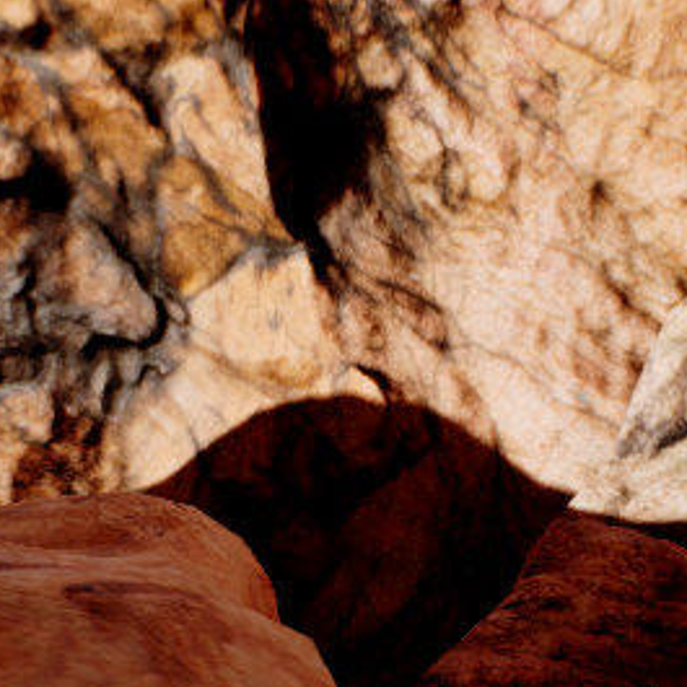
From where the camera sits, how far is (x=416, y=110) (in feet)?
56.8

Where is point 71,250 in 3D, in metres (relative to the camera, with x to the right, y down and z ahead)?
(-5.15, -1.58, 17.01)

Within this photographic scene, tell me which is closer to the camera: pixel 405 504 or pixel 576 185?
pixel 405 504

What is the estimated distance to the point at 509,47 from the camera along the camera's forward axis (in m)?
17.0

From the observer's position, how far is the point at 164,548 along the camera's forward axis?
22.7 feet

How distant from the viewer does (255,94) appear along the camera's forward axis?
50.8ft

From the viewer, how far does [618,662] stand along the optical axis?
9.20 metres

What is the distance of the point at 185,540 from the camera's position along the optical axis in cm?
760

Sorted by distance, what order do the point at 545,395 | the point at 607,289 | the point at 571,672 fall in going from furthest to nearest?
1. the point at 607,289
2. the point at 545,395
3. the point at 571,672

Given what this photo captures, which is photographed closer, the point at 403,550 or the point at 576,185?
the point at 403,550

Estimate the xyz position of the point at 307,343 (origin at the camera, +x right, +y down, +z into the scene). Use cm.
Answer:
(-62, 13, 1560)

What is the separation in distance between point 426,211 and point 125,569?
14422mm

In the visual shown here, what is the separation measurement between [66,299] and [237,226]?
12.8 feet

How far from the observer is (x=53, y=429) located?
17212mm

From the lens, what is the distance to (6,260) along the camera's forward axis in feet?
55.2

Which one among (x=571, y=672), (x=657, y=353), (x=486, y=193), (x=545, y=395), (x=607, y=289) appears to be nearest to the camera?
(x=571, y=672)

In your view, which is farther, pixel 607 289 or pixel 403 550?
pixel 607 289

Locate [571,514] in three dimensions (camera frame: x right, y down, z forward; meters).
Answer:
(3.53, 2.66, 12.34)

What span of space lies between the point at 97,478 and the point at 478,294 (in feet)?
27.3

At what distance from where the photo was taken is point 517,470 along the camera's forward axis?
14.2 meters

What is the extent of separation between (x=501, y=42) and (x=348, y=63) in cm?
295

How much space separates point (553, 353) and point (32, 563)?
42.5 ft

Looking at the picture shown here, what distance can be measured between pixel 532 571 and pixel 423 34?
10.4 m
